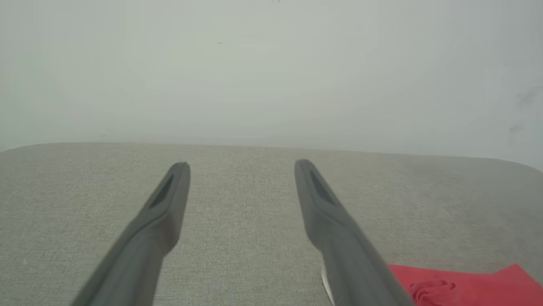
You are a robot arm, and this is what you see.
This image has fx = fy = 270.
- Point (270, 298) farther than point (330, 239) by (mm)?
- 163 millimetres
- Point (142, 165) farther than point (41, 278) by (mm)?
- 177 millimetres
- Point (270, 118) farther than point (285, 210) by (mm)?
- 313 millimetres
- Find the distance between point (451, 96) and point (285, 210). Report lengths in mm.
- 609 millimetres
- does the camera sit more than 300 millimetres from point (451, 96)
True or false?
- true
- Distance, point (270, 118) to point (330, 239) (mm)?
- 589 millimetres
